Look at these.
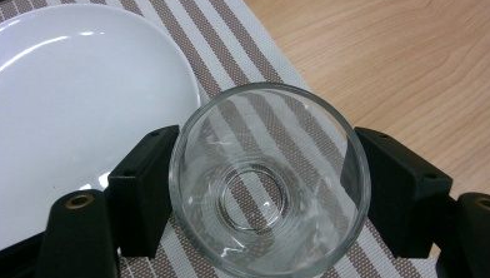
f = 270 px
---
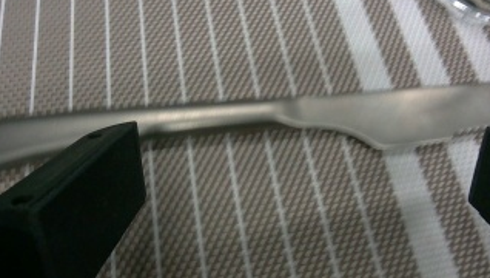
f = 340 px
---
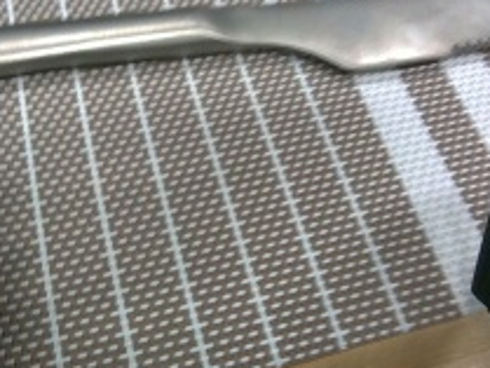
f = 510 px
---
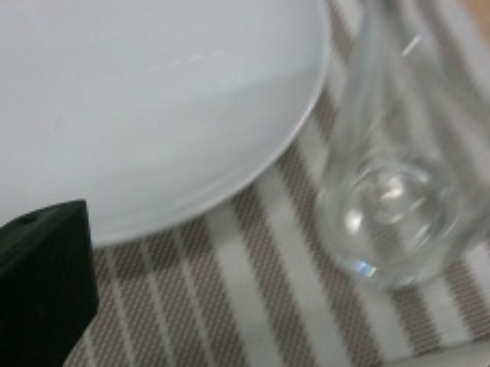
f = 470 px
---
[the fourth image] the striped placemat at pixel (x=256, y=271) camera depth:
173 millimeters
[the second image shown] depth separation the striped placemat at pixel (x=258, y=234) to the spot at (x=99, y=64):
21 millimeters
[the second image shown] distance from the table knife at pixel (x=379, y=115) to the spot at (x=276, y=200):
45 millimeters
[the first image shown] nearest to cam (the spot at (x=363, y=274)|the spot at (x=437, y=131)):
the spot at (x=363, y=274)
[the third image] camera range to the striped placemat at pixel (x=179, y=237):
102 millimeters
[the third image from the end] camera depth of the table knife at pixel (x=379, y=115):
109 millimeters
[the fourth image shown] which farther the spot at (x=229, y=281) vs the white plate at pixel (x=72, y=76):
the white plate at pixel (x=72, y=76)
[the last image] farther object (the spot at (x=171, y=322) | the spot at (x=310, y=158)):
the spot at (x=310, y=158)
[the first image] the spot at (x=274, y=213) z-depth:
177 millimeters
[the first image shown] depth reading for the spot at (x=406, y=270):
179 millimeters
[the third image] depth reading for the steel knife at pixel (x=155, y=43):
116 millimeters
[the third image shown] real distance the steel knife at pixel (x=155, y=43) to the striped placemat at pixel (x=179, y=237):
46 millimeters
